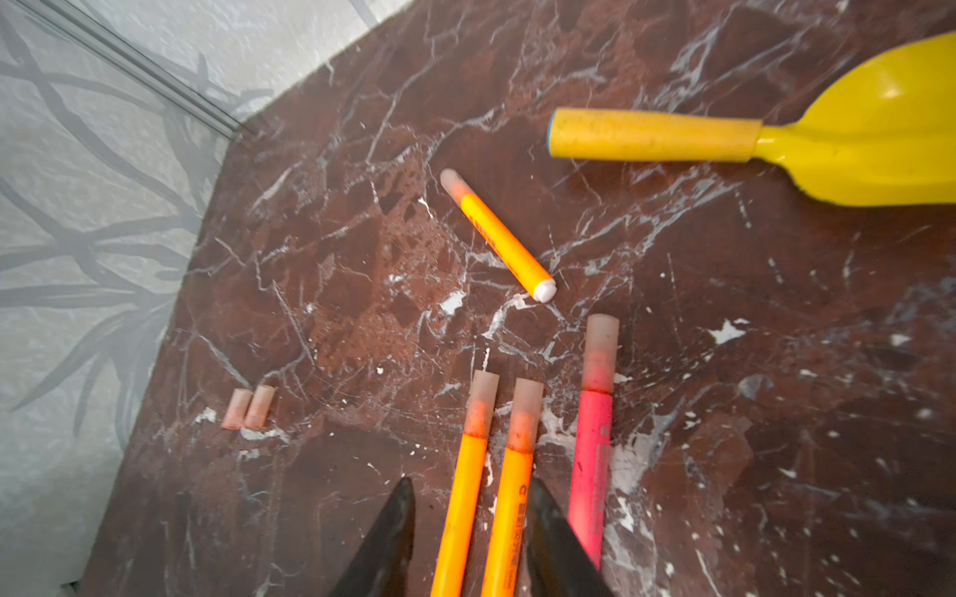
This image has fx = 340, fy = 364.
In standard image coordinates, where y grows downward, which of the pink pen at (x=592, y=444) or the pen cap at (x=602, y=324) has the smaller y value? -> The pen cap.
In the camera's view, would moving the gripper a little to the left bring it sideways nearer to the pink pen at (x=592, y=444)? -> No.
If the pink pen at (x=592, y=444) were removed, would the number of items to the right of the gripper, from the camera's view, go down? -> Yes.
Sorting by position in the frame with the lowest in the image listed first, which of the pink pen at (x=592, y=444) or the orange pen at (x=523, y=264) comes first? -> The pink pen.
